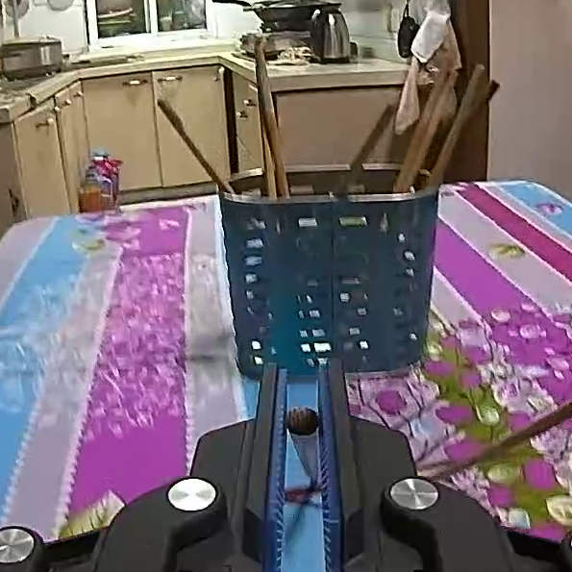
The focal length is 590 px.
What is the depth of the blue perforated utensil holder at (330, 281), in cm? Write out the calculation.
Physical span ≈ 14.4 cm
Opposite edges: (228, 288), (431, 283)
Span in pixels = √((431 − 228)² + (288 − 283)²) = 203 px
Depth = focal length × physical span / span in pixels = 590 × 14.4 / 203 = 41.9 cm
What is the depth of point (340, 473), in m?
0.086
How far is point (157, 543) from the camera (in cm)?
6.9
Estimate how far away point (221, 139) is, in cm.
320.0
